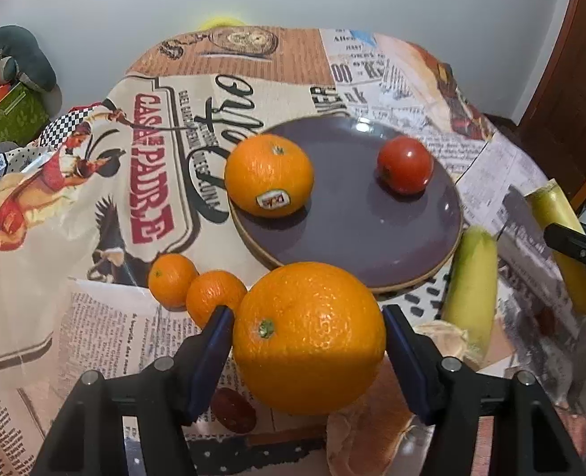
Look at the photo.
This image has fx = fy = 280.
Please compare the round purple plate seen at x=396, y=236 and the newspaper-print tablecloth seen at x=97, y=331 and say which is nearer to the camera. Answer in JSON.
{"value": "newspaper-print tablecloth"}
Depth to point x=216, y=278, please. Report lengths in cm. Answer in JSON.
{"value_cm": 14.9}
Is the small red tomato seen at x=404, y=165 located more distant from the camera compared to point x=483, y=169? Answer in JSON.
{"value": false}
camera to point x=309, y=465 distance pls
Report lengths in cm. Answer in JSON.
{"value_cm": 10.7}
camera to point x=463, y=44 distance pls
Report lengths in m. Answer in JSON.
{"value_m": 1.048}
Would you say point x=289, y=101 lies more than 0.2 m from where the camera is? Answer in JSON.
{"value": true}
